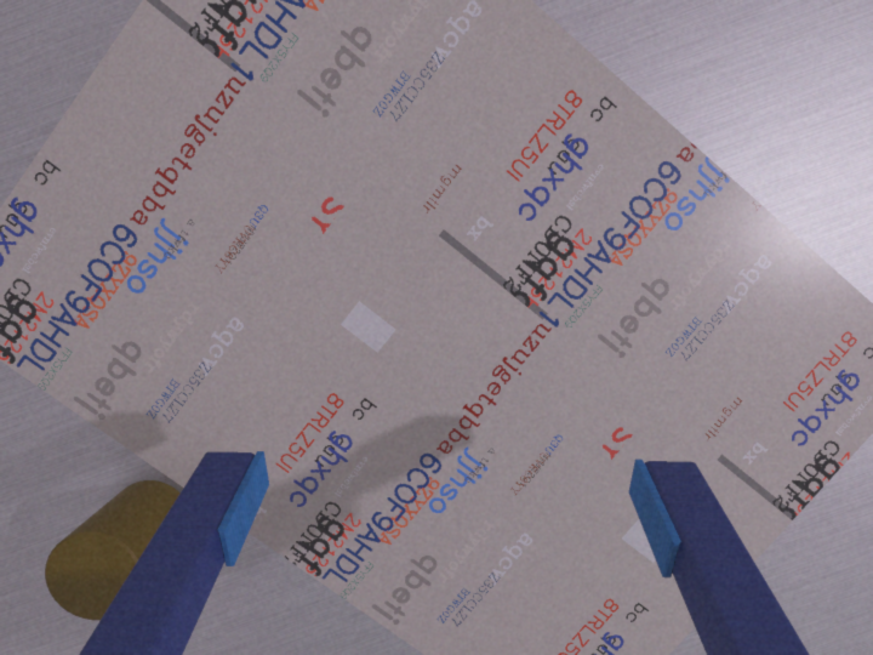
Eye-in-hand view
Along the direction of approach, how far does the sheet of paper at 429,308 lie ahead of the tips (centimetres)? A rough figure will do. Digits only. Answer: 7
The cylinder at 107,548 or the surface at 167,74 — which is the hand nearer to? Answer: cylinder at 107,548
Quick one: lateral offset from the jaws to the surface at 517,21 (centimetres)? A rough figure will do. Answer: right 2
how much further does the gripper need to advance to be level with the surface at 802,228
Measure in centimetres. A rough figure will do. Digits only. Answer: 8
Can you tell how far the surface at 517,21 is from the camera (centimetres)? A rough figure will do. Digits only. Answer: 19
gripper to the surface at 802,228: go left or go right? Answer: right
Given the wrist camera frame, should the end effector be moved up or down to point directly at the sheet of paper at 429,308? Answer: up
